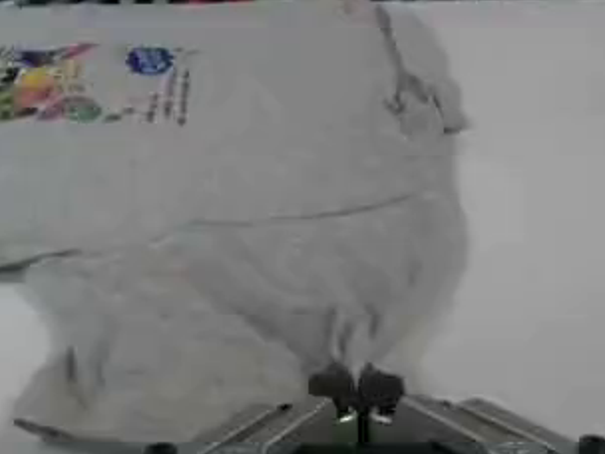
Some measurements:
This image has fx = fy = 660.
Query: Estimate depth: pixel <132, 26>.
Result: about 56 centimeters
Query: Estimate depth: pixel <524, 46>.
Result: about 52 centimeters
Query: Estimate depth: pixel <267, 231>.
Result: about 31 centimeters
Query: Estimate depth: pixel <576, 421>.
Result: about 21 centimeters
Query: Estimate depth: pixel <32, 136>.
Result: about 39 centimeters
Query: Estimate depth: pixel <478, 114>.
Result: about 41 centimeters
